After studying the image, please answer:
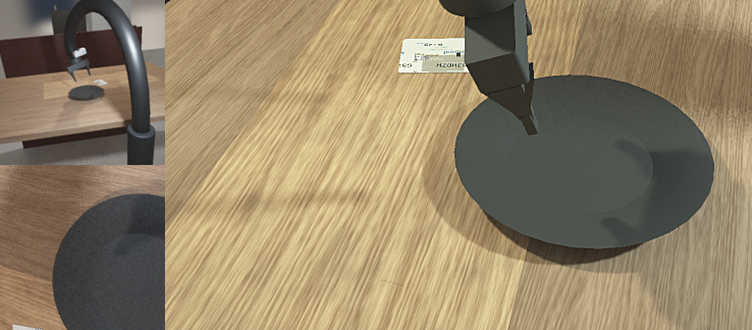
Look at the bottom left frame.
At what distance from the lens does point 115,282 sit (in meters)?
0.212

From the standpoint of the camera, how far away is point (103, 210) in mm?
213

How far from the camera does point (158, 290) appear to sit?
0.194 meters

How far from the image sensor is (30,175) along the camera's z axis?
0.274 meters

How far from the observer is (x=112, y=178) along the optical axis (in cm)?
22.7
